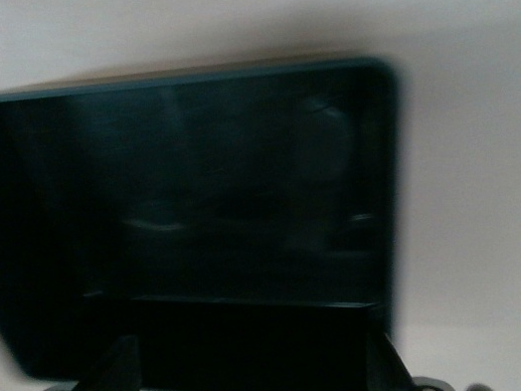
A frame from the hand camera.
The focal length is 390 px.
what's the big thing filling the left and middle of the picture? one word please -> bin
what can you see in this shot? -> a dark bin and some dark gripper parts
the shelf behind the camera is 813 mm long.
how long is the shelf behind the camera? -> 813 mm
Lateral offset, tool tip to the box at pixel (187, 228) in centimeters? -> From here, 7.0 cm left.
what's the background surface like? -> it's a plain, pale surface with a soft shadow on it.
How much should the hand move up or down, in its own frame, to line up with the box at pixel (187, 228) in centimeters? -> The box at pixel (187, 228) is 1.2 cm up.
